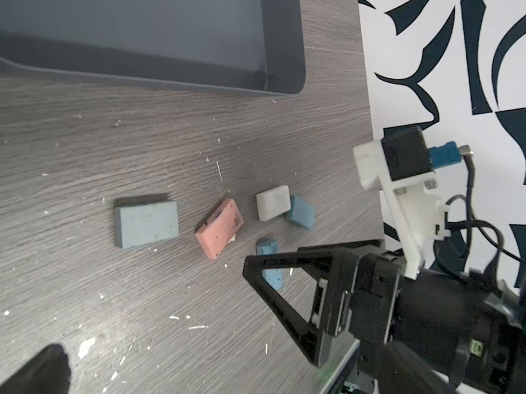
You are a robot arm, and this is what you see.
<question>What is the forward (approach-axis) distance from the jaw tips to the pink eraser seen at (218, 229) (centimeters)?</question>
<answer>Approx. 16 centimeters</answer>
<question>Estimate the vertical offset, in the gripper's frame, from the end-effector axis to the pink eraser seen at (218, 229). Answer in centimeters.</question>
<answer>Down: 6 centimeters</answer>
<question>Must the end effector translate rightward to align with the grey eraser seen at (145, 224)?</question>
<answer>No</answer>
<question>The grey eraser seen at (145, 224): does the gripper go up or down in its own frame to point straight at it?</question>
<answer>Down</answer>
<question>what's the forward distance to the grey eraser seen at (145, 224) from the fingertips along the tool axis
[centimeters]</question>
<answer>Approx. 12 centimeters</answer>
